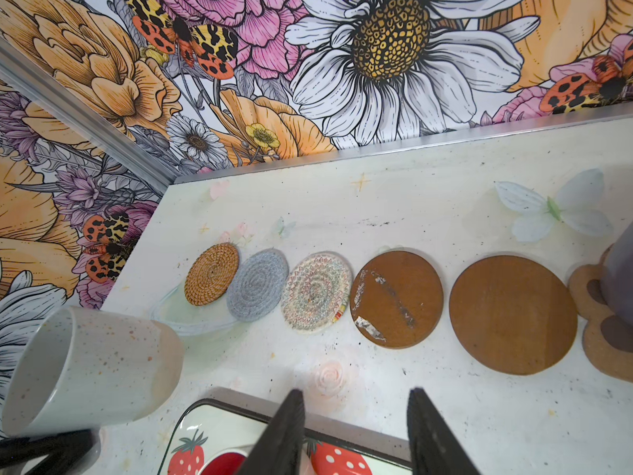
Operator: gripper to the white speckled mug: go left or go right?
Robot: left
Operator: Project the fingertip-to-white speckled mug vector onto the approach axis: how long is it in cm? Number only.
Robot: 8.3
